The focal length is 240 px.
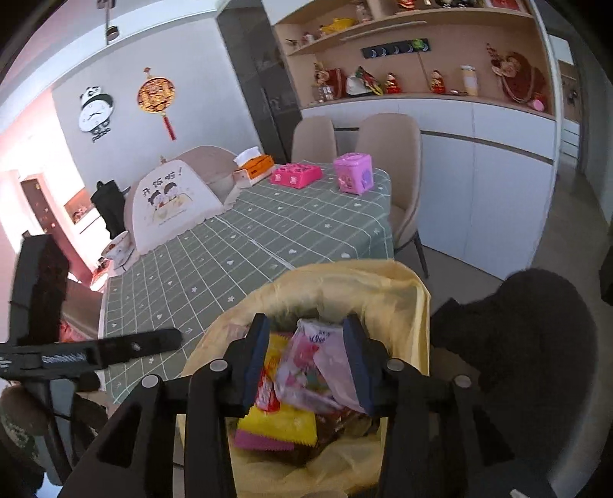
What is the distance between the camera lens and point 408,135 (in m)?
0.846

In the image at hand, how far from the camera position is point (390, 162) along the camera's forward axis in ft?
3.173

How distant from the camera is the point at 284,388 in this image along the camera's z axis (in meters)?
0.184

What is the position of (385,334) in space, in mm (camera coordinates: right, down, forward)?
(76, 69, 203)

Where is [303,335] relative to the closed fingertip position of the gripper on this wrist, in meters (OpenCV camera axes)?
(-0.003, 0.044, 0.114)

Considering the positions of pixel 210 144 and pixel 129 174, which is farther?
pixel 210 144

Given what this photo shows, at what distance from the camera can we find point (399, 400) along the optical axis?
0.206ft

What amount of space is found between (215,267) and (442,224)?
1.268 meters

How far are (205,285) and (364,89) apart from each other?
1.434 metres

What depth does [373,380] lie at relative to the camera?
77 mm

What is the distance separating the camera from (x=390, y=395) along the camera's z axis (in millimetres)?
70

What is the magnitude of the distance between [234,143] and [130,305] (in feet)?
7.094

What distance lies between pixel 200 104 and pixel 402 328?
2.497 meters

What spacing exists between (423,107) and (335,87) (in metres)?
0.827

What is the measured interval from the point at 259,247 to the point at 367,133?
895 mm

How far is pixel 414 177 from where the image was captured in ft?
2.892

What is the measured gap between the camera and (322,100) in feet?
4.827

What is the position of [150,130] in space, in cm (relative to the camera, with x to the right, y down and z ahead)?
(-142.4, -120.3, 158.8)

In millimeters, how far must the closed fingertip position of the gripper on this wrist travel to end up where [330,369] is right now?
101

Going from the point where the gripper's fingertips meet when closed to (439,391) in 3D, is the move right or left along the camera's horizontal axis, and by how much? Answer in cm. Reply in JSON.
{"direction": "right", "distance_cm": 4.9}

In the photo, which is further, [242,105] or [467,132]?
[242,105]

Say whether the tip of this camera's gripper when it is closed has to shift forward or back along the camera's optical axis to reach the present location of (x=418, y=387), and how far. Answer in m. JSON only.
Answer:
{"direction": "back", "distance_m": 0.063}

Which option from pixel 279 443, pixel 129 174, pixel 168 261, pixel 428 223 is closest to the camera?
pixel 279 443

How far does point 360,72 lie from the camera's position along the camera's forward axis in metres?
1.064

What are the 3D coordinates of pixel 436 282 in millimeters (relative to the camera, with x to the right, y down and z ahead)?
(768, 133, 1214)

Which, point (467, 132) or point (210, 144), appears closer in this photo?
point (467, 132)

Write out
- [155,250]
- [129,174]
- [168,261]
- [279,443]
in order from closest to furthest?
[279,443], [168,261], [155,250], [129,174]
